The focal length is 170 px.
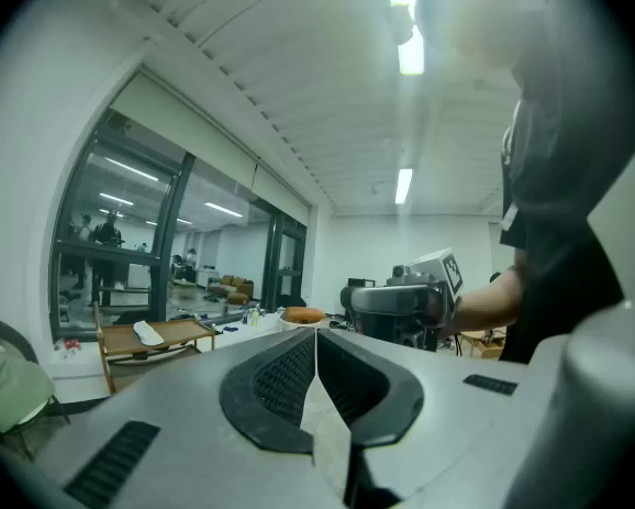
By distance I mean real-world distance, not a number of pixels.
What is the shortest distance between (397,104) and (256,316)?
2981mm

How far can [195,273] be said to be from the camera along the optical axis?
163.4 centimetres

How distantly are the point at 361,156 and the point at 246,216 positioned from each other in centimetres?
201.6

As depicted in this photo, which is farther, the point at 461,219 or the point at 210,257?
the point at 461,219

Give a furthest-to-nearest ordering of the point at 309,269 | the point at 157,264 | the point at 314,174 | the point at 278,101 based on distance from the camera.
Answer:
the point at 309,269
the point at 314,174
the point at 278,101
the point at 157,264

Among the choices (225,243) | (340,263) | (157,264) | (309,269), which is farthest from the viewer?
(340,263)

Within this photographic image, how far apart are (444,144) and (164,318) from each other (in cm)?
374.9

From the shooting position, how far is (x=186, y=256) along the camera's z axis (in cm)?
152.0

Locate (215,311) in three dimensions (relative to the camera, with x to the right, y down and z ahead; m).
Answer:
(-1.342, 0.771, 1.920)

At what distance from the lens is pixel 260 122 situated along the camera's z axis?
5.416ft

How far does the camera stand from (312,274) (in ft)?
11.243

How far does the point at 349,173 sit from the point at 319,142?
2.938ft

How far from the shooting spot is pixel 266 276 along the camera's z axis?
269.0cm

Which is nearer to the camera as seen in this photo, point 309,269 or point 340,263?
point 309,269

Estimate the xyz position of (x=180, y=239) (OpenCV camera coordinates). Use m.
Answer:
(-1.445, -0.156, 1.433)

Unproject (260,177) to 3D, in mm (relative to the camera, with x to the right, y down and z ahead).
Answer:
(-810, -1110, 2163)

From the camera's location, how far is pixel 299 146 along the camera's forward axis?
2236 mm

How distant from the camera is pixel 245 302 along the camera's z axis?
7.879 ft

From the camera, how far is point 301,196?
326.1 centimetres

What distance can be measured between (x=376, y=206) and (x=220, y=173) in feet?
11.288

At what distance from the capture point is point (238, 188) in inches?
81.62

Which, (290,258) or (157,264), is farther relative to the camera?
(290,258)

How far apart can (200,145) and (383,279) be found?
4.045 metres
